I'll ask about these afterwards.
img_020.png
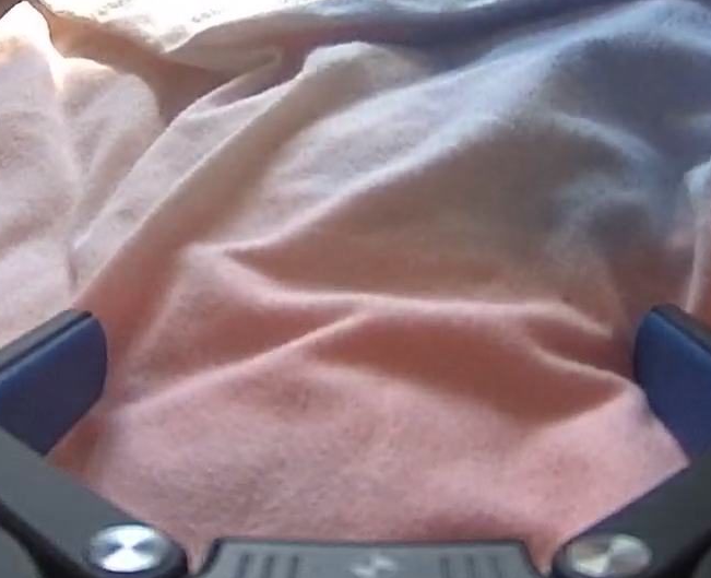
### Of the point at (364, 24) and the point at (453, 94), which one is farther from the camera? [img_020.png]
point at (364, 24)

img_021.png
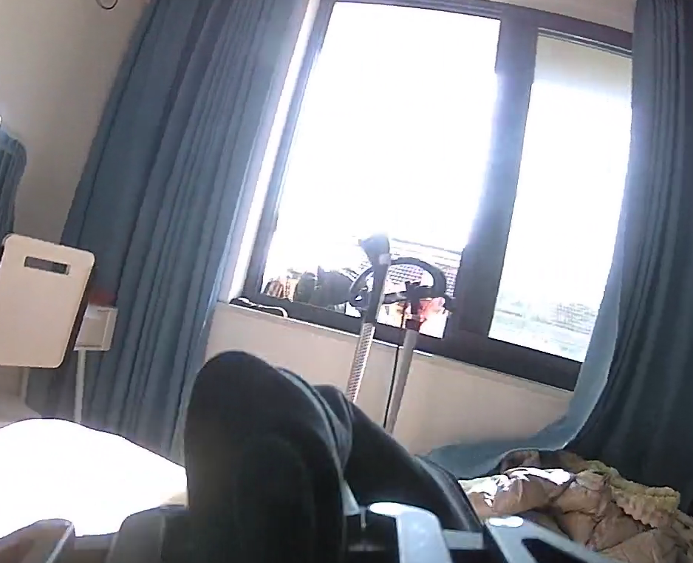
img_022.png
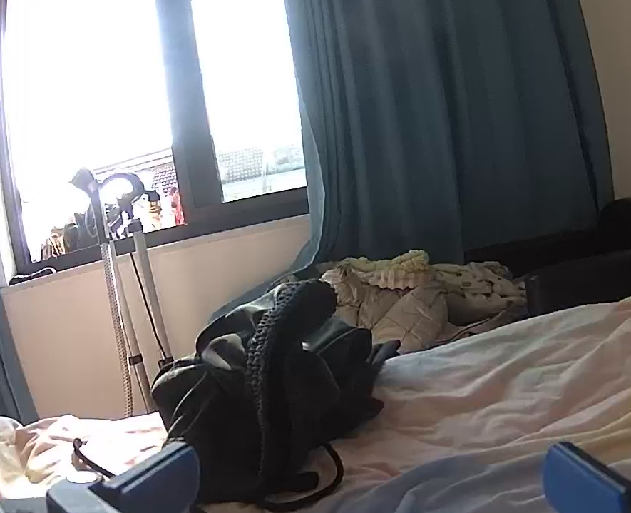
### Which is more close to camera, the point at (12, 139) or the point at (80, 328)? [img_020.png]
point at (80, 328)

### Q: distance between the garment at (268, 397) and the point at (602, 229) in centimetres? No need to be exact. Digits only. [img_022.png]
180

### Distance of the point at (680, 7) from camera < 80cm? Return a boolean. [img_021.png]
False

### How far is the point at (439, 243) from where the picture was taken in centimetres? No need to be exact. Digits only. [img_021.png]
199

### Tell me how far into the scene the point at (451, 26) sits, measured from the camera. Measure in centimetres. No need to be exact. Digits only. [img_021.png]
209

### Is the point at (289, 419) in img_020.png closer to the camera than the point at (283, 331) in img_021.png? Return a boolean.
True

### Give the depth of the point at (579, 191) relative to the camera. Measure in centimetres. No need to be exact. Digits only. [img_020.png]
17

